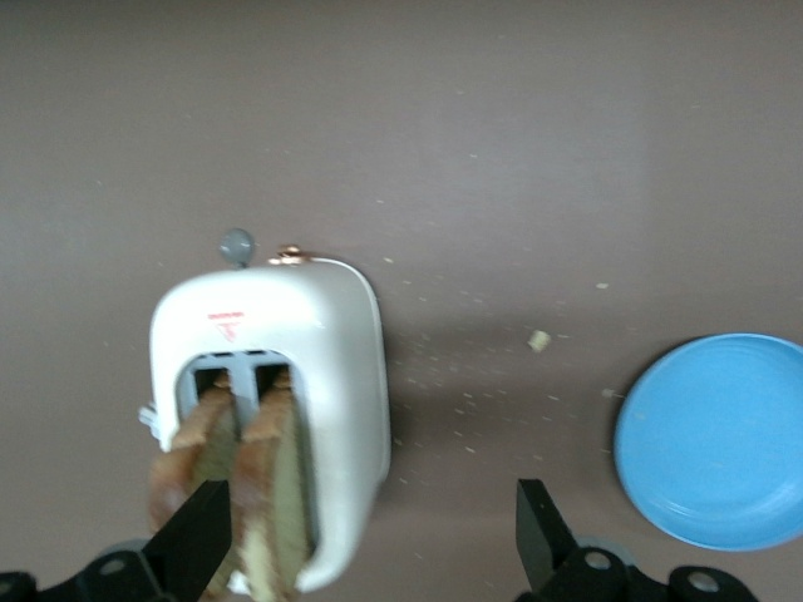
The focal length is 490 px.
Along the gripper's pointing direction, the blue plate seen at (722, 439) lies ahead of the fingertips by 26.9 cm.
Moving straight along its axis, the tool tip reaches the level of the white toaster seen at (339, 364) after 15.1 cm.
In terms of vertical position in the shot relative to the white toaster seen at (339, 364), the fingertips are further down.
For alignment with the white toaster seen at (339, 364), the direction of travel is left.
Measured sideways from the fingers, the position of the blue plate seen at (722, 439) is 29.8 cm right.
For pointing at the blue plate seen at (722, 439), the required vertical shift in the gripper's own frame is down.
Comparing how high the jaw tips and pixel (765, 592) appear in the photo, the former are higher.
